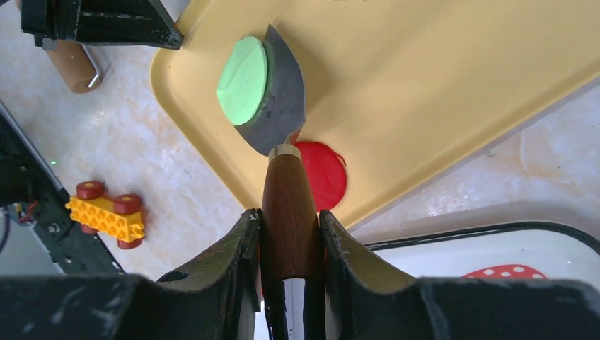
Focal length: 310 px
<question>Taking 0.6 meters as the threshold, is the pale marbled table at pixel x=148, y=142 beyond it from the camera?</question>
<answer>no</answer>
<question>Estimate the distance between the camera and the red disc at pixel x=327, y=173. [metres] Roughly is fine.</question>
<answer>0.25</answer>
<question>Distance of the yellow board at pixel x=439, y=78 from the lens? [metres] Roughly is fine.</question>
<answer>0.21</answer>
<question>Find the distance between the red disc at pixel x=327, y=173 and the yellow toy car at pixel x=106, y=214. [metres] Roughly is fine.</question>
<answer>0.27</answer>
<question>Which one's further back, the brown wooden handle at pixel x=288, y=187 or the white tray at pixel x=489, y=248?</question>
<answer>white tray</answer>
